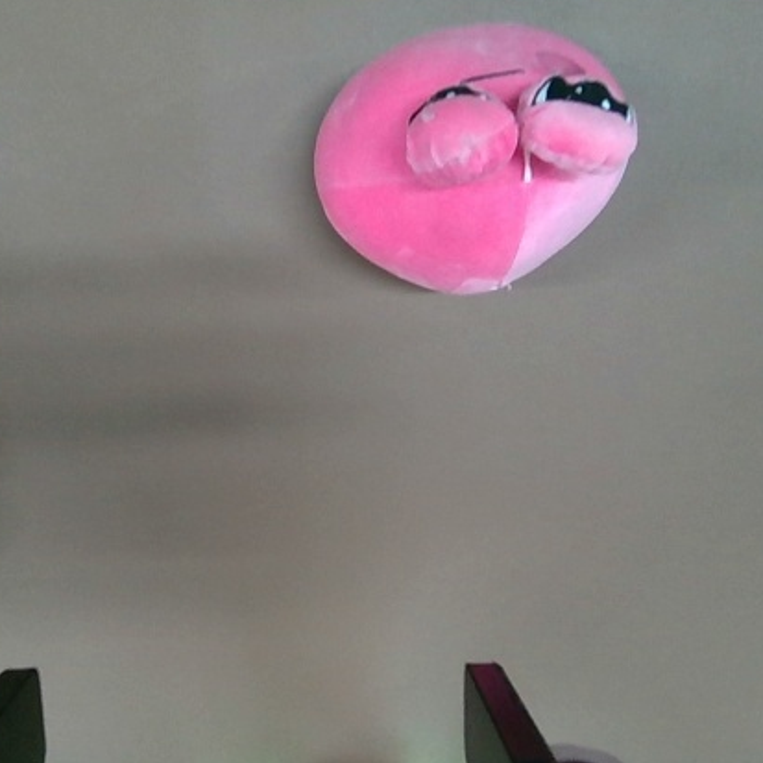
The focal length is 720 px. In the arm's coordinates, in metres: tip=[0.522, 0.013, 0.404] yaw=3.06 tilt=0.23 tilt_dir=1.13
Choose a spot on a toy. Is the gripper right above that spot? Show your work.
Toy: pixel (479, 143)
Going straight down, the gripper lands at: (324, 325)
Error right in the picture ≈ 0.075 m
Error up in the picture ≈ 0.123 m
Picture right, in the arm's axes = (cos(yaw), sin(yaw)) = (cos(3.06), sin(3.06)) = (-0.997, 0.082)
Picture up, in the arm's axes = (-sin(yaw), cos(yaw)) = (-0.082, -0.997)
Move = error right × picture right + error up × picture up = 0.075 × (-0.997, 0.082) + 0.123 × (-0.082, -0.997) = (-0.085, -0.116) m
New position = tip + move = (0.522, 0.013) + (-0.085, -0.116) = (0.437, -0.103) m
Distance to move = √((-0.085)² + (-0.116)²) = 0.144 m
Lined up (within 0.02 m)? 0.144 ≥ 0.02, so no
